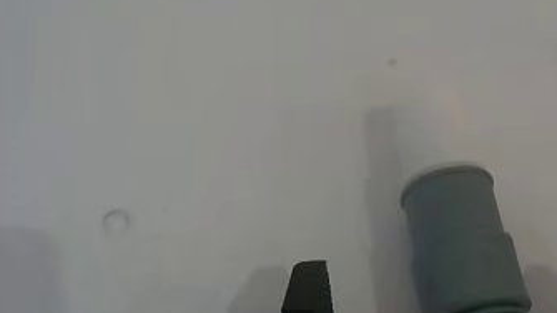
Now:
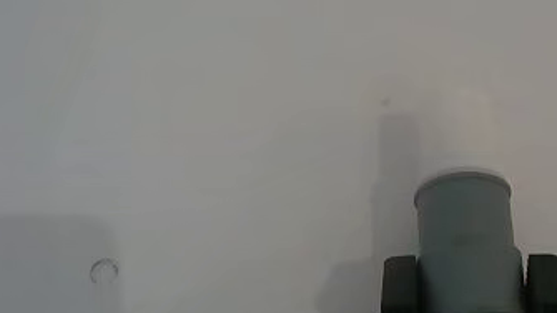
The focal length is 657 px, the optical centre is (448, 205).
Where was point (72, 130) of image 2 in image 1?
[98, 81]
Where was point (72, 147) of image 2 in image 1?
[99, 96]
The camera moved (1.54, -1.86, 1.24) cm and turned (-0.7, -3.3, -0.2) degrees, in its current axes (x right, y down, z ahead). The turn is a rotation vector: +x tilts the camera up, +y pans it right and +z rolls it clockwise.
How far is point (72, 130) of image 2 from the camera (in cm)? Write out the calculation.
In image 1: (98, 81)
Lens distortion: small
Corrected for the turn = (98, 81) rotated by (0.7, 3.3, 0.2) degrees = (145, 75)
Parallax in x = 145 - 72 = 73 px
Pixels from centre = 145 - 448 = -303 px
Depth = (focal length * move right - pixels from centre * move ahead) / parallax = (657 * 1.54 - (-303) * 1.24) / 73 = (1011.78 - (-375.72)) / 73 = 1387.5 / 73 = 19.0 cm
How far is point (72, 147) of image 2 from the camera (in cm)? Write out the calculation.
In image 1: (99, 96)
Lens distortion: small
Corrected for the turn = (99, 96) rotated by (0.7, 3.3, 0.2) degrees = (146, 90)
Parallax in x = 146 - 72 = 74 px
Pixels from centre = 146 - 448 = -302 px
Depth = (focal length * move right - pixels from centre * move ahead) / parallax = (657 * 1.54 - (-302) * 1.24) / 74 = (1011.78 - (-374.48)) / 74 = 1386.26 / 74 = 18.7 cm
